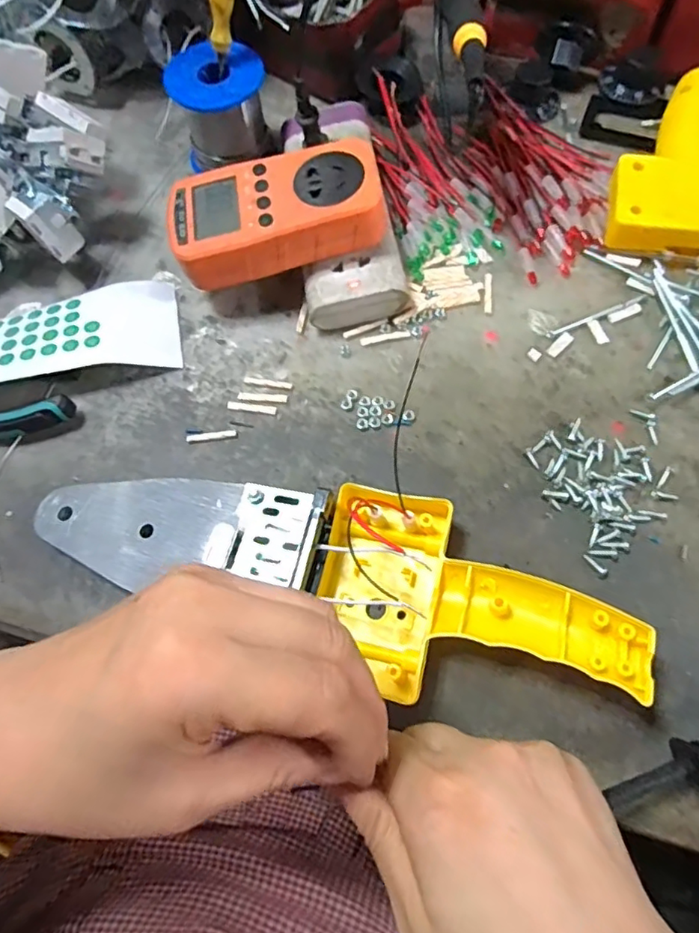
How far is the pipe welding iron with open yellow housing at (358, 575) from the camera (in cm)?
28.6
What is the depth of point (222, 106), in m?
0.372
